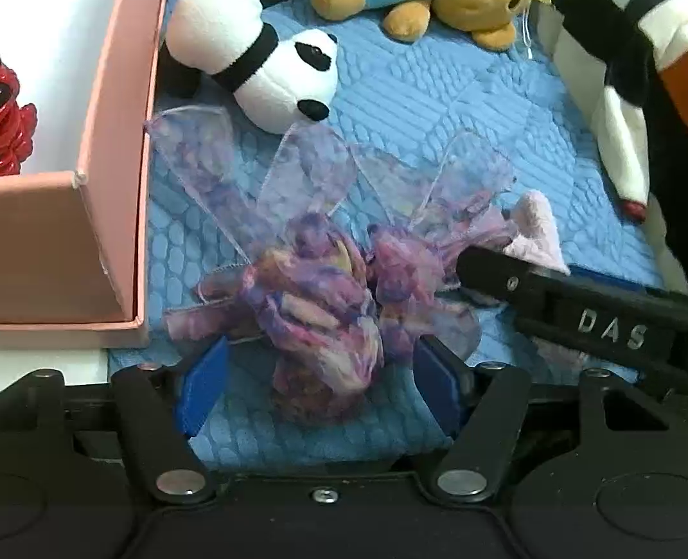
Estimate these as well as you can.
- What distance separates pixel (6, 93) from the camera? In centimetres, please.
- approx. 17.3 centimetres
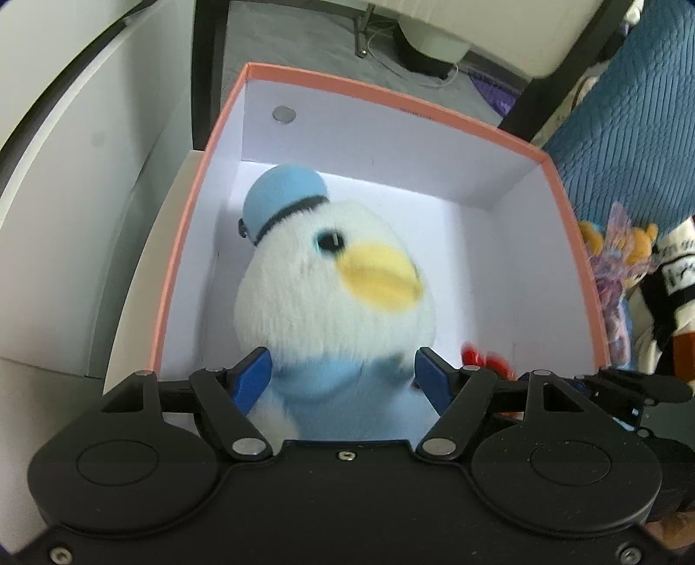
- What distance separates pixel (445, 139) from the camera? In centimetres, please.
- approx. 29.7 centimetres
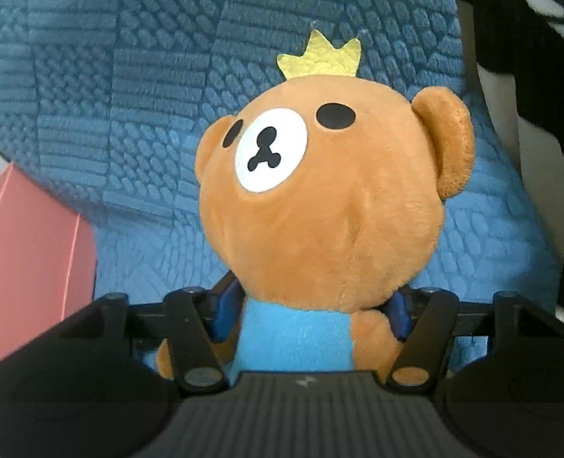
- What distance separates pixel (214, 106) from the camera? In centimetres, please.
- approx. 22.2 centimetres
